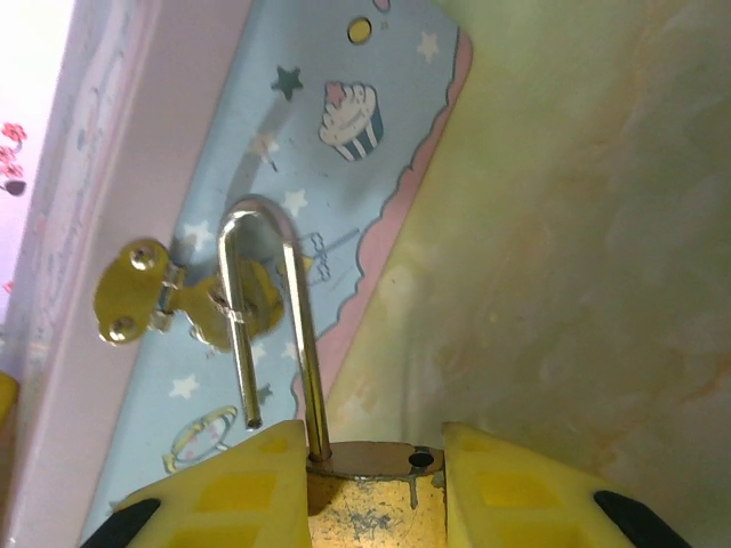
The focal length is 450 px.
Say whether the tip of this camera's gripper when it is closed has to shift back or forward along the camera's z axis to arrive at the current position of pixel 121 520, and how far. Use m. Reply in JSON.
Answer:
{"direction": "back", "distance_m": 0.033}

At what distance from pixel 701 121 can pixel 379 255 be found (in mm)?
76

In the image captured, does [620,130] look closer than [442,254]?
Yes

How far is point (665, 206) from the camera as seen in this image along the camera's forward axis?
0.079 m

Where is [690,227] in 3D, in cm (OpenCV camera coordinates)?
(5.5, -0.8, 7.5)

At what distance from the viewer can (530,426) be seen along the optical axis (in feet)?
0.296

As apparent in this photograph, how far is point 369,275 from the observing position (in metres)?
0.126

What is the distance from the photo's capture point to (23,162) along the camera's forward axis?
49.4 centimetres

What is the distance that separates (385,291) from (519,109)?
59 mm

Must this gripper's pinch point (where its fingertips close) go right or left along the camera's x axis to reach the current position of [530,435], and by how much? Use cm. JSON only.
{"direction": "right", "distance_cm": 3.1}

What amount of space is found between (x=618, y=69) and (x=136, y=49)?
0.310ft

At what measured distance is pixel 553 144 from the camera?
0.317 ft

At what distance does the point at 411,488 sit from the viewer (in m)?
0.076

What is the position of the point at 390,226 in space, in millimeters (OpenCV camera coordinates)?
(6, -13, 124)

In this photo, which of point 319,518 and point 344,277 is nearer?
point 319,518

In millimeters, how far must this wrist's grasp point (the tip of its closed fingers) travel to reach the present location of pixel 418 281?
45

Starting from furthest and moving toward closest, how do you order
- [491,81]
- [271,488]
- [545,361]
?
1. [491,81]
2. [545,361]
3. [271,488]

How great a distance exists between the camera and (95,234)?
87mm

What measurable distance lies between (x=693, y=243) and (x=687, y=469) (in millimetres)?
37

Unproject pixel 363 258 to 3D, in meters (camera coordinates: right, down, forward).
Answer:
(-0.001, -0.004, 0.123)

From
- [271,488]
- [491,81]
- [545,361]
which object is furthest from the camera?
[491,81]

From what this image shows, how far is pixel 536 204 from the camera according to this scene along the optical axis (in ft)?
0.320

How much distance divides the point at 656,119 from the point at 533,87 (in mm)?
29

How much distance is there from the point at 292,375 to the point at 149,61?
0.082 metres

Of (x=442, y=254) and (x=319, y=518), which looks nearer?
(x=319, y=518)

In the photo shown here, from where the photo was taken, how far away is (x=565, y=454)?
0.084 metres

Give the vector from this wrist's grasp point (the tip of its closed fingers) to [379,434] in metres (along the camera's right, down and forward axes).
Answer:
(0.001, 0.007, 0.028)
